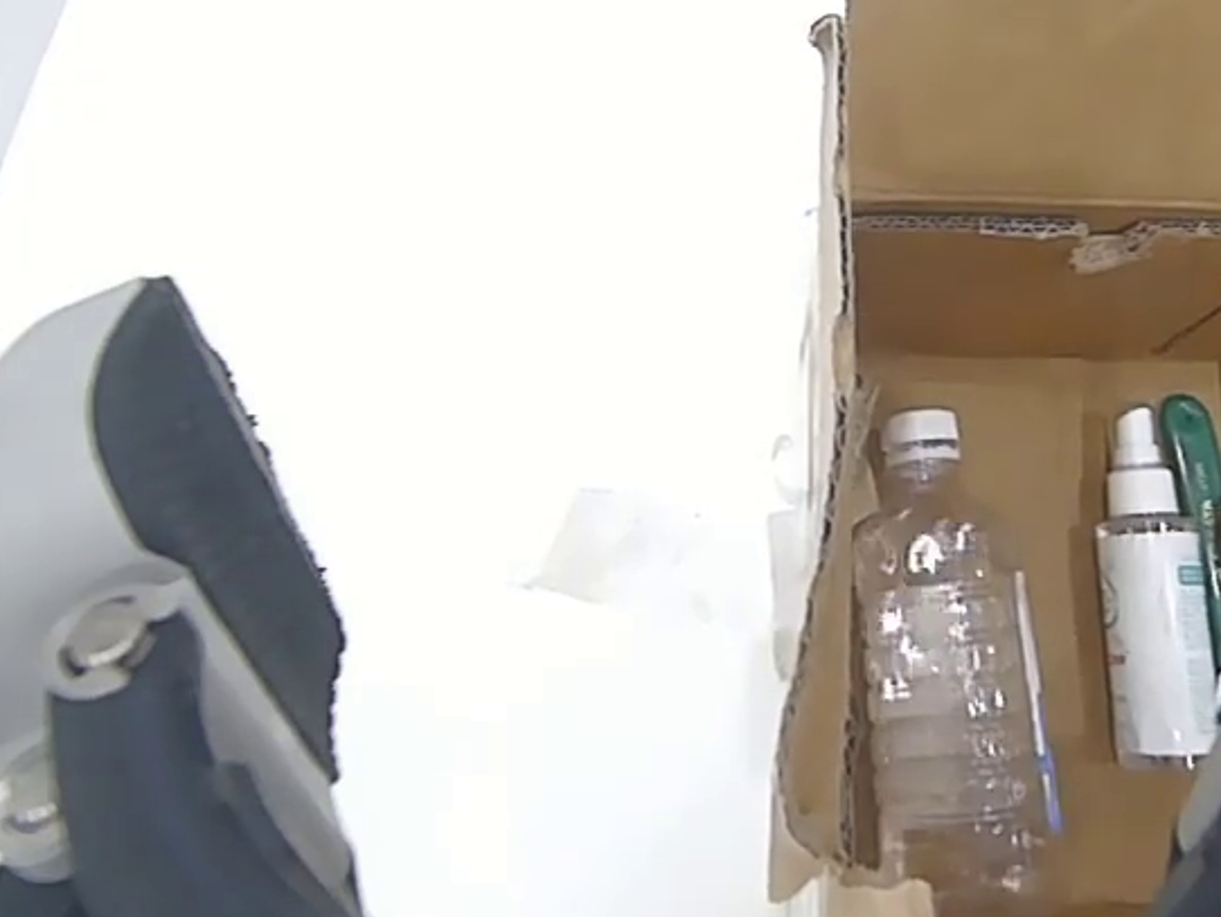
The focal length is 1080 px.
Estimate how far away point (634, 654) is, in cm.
43.8
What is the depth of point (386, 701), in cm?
43.1
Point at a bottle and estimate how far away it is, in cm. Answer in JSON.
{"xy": [940, 591], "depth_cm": 39.3}
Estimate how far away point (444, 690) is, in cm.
43.2
